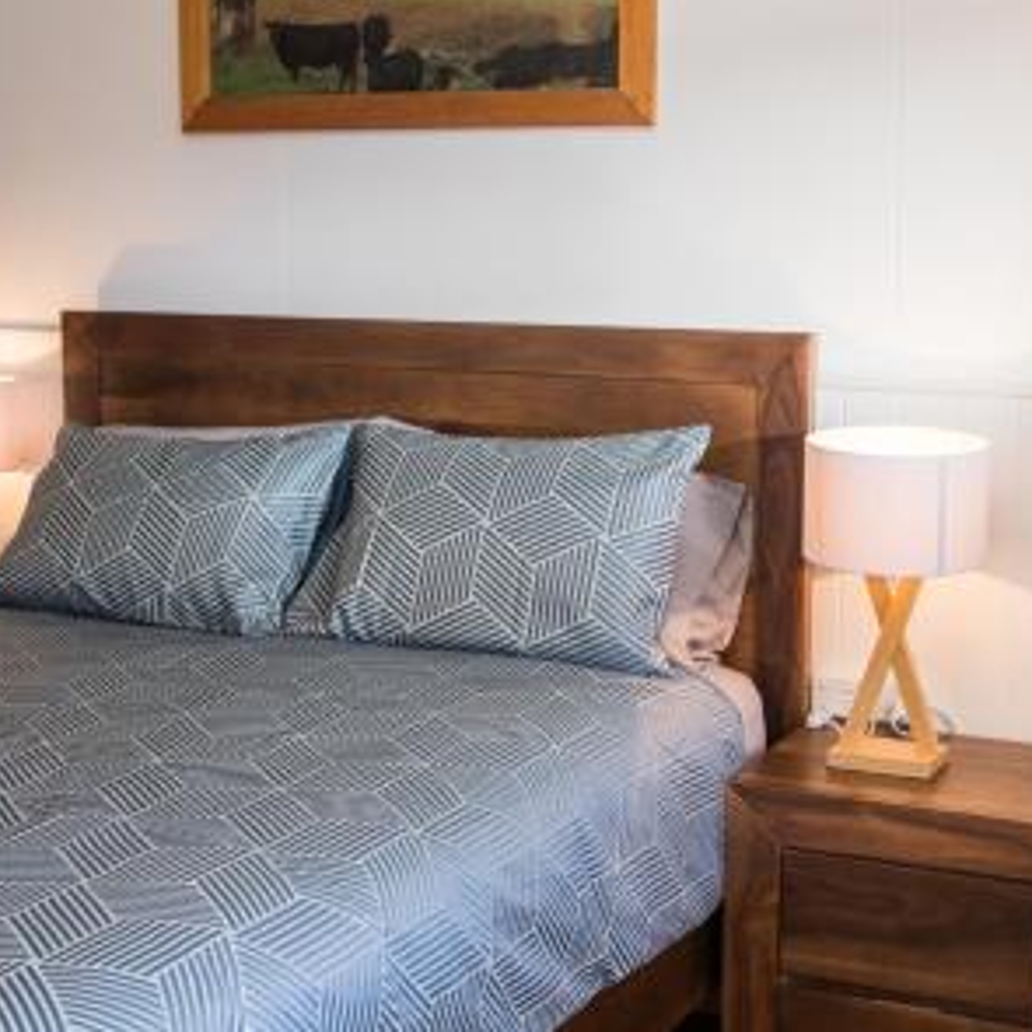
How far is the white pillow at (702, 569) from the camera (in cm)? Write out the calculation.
Edge pixels: (727, 478), (694, 666)
Actual size ≈ 30.2 cm
Apparent size = √((727 - 694)² + (666 - 478)²) = 191 px
Focal length ≈ 2000 px
Depth = focal length · actual size / apparent size = 2000 · 30.2 / 191 = 316.2 cm
